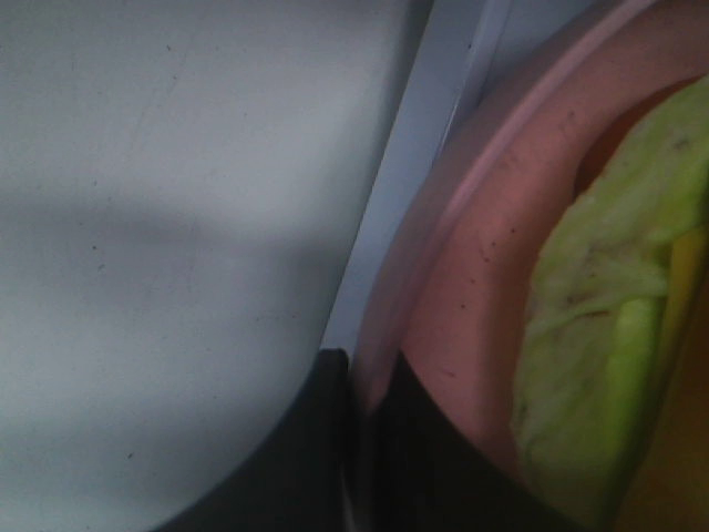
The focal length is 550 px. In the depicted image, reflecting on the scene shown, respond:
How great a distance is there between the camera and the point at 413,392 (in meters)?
0.095

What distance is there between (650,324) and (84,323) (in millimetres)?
154

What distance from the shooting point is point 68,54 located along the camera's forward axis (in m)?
0.154

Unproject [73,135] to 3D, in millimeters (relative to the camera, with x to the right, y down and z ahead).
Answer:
(-80, -31, 159)

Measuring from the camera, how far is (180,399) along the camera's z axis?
19.0 centimetres

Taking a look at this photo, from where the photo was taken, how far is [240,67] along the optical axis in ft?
0.573

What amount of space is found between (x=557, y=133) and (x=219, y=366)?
0.135 m

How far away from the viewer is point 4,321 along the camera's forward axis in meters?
0.162

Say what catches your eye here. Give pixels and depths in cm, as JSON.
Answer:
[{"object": "sandwich", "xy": [598, 334], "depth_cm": 11.8}, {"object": "round pink plate", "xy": [465, 254], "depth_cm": 12.1}]

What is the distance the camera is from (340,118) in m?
0.193

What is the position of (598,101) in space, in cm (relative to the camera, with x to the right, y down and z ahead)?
(5.2, -3.0, 11.8)

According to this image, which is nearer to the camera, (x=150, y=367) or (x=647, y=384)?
(x=647, y=384)

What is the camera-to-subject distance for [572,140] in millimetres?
120

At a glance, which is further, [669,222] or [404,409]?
[669,222]

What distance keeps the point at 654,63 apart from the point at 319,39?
103 millimetres

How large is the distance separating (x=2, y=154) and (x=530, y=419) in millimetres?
152

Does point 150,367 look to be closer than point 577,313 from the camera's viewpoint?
No

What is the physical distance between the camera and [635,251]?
0.381 feet
